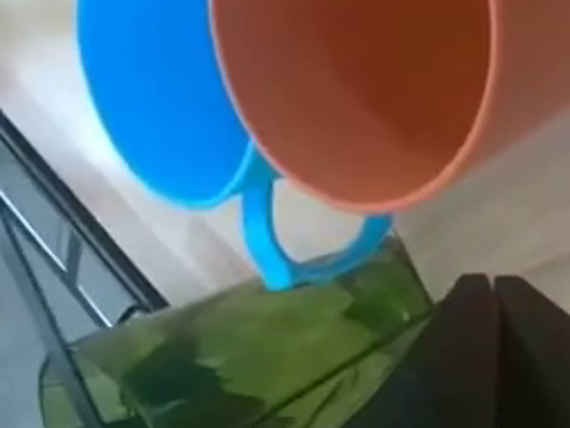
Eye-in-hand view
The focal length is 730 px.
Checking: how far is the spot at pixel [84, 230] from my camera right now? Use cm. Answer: Around 59.9 cm
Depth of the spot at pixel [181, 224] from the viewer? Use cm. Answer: Around 50.1 cm
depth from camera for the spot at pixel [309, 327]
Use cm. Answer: Around 29.0 cm
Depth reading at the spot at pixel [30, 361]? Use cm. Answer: Around 305.8 cm
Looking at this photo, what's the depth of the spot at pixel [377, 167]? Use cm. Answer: Around 17.9 cm
